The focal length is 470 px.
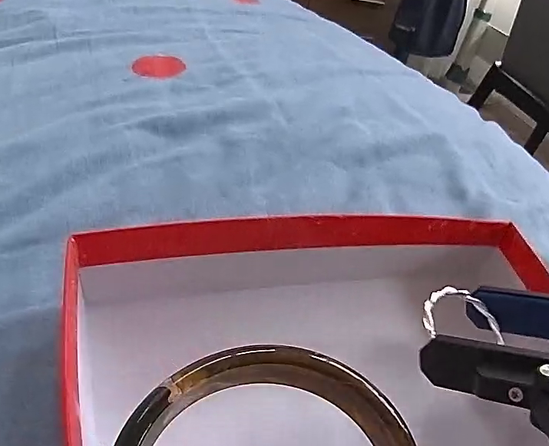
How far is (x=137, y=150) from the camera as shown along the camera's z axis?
267 mm

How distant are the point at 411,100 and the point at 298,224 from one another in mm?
265

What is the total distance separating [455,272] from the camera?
0.23 metres

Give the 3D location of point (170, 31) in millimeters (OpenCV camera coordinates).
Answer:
(-102, -198, 444)

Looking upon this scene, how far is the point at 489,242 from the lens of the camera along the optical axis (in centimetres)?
22.5

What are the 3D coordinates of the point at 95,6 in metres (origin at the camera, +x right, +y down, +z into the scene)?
(-0.204, -0.268, 0.494)

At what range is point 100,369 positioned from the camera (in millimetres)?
159

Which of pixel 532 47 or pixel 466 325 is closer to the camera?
pixel 466 325

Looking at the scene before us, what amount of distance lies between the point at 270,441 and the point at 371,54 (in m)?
0.47

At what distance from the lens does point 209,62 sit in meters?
0.39

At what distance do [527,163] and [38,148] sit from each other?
0.40 metres

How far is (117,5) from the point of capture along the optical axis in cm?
50.1

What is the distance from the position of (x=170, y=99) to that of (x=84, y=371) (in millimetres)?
220

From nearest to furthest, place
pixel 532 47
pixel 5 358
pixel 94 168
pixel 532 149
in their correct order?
1. pixel 5 358
2. pixel 94 168
3. pixel 532 47
4. pixel 532 149

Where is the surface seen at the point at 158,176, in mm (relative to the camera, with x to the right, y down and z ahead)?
(-62, -27, 252)

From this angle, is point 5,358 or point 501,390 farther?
point 5,358

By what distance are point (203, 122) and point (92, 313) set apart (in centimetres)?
16.2

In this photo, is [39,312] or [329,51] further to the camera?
[329,51]

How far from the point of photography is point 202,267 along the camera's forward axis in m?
0.18

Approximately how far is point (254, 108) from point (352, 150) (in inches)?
2.92

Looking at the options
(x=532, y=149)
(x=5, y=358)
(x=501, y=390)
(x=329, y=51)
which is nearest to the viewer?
(x=501, y=390)

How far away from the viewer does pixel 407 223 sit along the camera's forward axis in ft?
0.68

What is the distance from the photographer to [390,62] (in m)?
0.52
